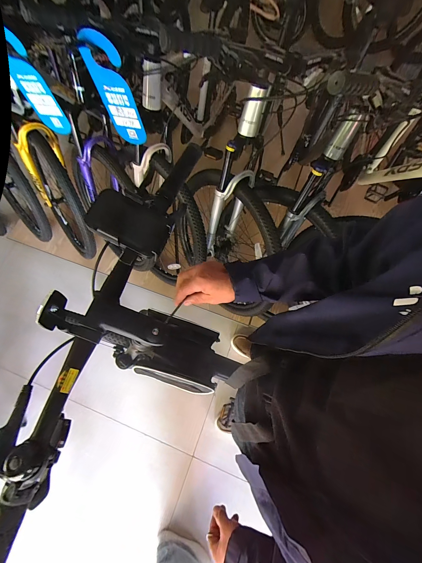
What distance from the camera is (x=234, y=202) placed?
1.077 m

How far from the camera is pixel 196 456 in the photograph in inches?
47.83

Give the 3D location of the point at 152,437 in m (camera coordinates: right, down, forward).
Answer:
(-0.293, 0.778, 1.246)

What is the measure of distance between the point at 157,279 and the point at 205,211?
47.6 centimetres

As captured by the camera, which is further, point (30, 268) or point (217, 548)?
point (30, 268)

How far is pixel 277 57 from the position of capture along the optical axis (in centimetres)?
55.7

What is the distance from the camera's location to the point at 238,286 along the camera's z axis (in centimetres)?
45.1

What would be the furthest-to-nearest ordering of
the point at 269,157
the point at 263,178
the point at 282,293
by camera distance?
the point at 269,157 > the point at 263,178 > the point at 282,293

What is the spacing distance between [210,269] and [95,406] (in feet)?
3.974

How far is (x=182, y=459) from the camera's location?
1.218 metres

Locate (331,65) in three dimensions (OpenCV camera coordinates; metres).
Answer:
(0.317, -0.566, 0.655)

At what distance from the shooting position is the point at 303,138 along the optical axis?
3.918 feet

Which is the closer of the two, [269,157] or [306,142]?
[306,142]

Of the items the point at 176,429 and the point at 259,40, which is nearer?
the point at 176,429

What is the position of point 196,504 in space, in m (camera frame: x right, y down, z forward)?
(-0.065, 1.029, 1.155)

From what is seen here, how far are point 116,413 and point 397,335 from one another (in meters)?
1.397

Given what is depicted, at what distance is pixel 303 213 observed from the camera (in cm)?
85.3

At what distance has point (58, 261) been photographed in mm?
1483

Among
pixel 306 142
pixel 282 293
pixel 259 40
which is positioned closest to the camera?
pixel 282 293

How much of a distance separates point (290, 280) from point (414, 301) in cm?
21.5

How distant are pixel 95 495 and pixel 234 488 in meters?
0.699

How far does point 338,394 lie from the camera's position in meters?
0.261

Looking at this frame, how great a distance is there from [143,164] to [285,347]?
32.13 inches
